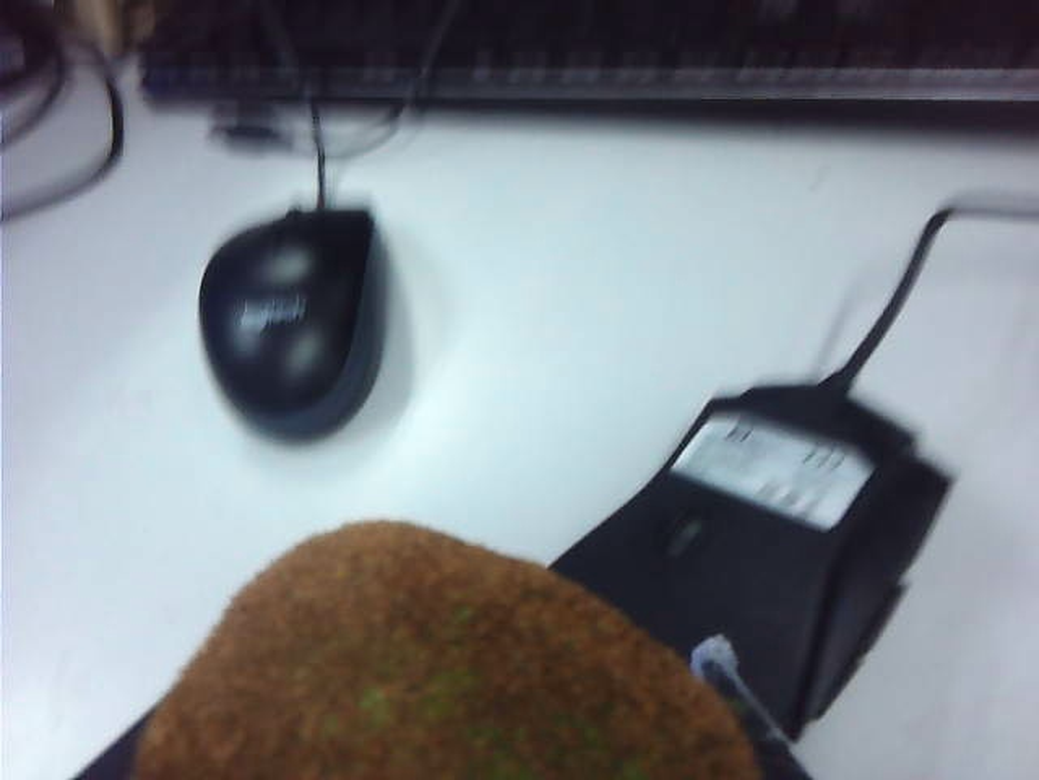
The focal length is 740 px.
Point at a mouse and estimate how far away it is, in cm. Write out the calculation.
Location: (289, 296)
Edges: (200, 324), (380, 324)
Apparent span = 380 - 200 = 180 px
True span ≈ 5.8 cm
Distance from the camera = focal length · true span / apparent span = 740 · 5.8 / 180 = 23.8 cm
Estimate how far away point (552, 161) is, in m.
0.326
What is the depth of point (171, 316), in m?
0.293
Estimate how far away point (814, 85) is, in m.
0.293
